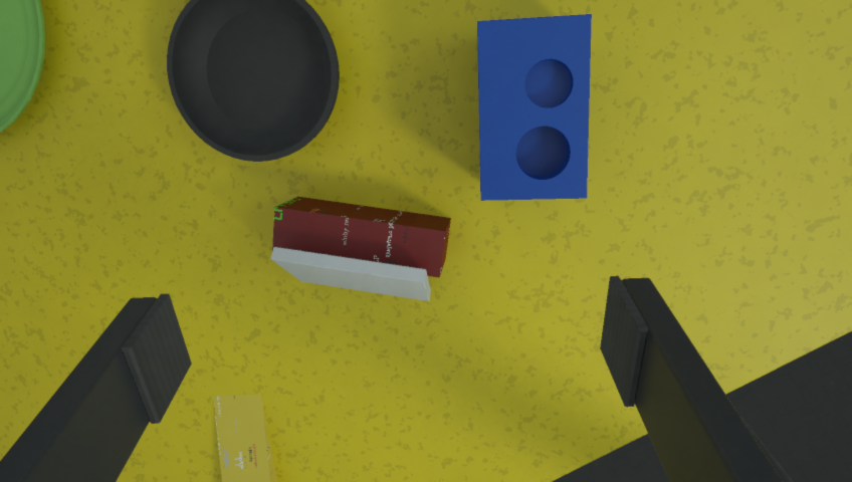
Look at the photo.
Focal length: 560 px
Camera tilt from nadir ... 15°
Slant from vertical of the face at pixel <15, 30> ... 90°
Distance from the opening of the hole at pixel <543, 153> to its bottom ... 1.9 cm
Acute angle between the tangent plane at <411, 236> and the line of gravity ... 90°
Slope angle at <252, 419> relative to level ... 10°
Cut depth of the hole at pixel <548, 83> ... 1.2 cm
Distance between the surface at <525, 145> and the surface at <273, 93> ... 19.7 cm
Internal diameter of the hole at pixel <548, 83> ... 2.8 cm
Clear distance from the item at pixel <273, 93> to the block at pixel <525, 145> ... 9.9 cm
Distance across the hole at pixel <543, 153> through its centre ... 3.2 cm
